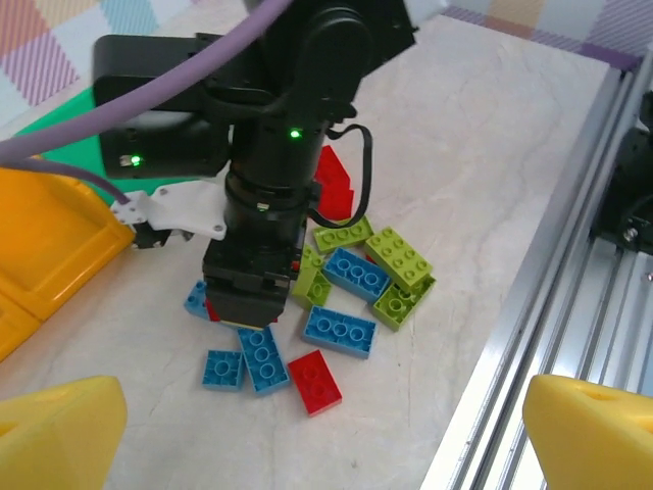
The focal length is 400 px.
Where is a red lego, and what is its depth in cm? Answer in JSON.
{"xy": [313, 380], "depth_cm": 35.0}
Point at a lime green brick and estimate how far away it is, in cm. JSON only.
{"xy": [386, 247], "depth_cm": 39.3}
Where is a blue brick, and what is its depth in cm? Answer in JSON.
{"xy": [334, 331], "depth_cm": 37.3}
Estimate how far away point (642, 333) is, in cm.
38.7
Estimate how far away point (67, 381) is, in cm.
37.7
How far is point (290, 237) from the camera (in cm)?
27.9
